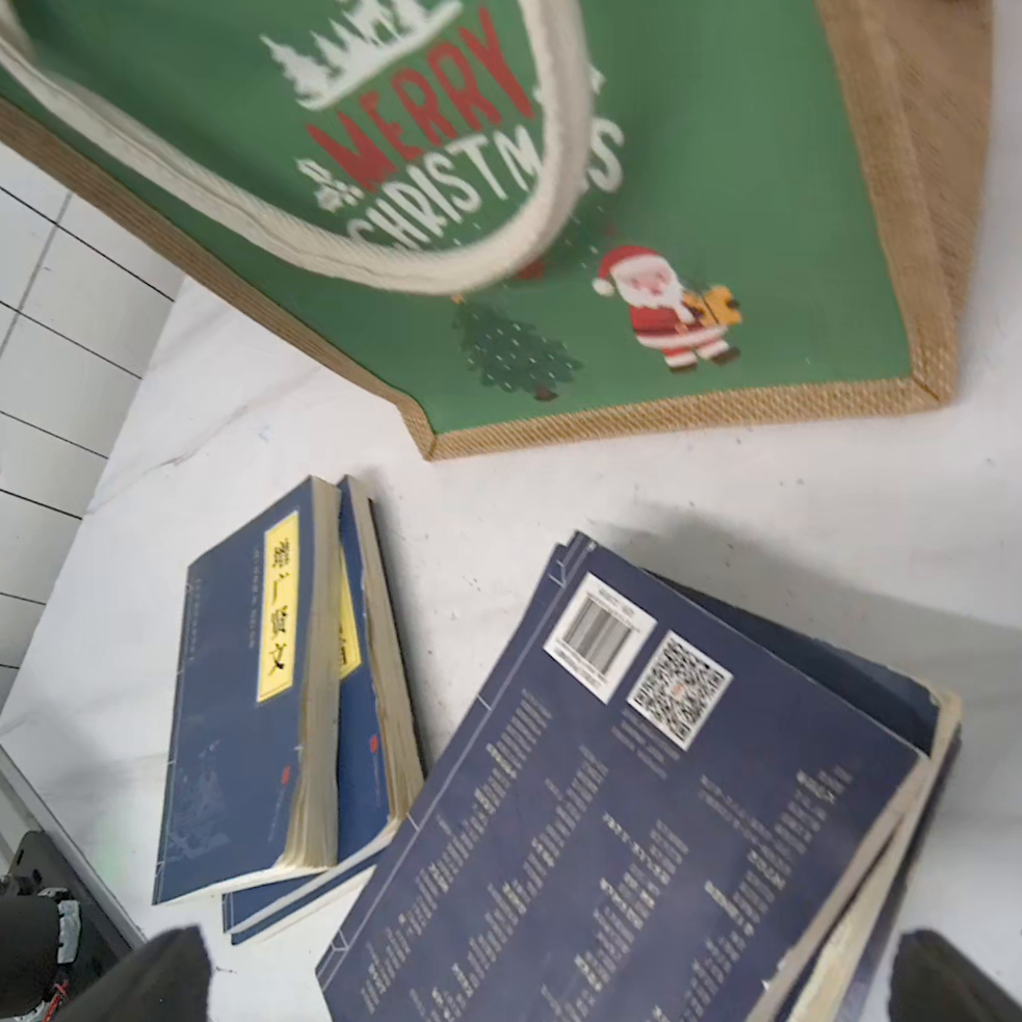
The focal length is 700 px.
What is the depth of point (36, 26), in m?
0.183
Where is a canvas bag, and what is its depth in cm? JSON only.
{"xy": [315, 112], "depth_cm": 20.2}
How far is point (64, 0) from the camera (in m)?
0.176
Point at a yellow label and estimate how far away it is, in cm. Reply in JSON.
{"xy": [280, 541], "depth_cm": 37.8}
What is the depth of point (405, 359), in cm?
32.1
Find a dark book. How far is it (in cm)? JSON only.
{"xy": [253, 780], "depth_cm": 33.0}
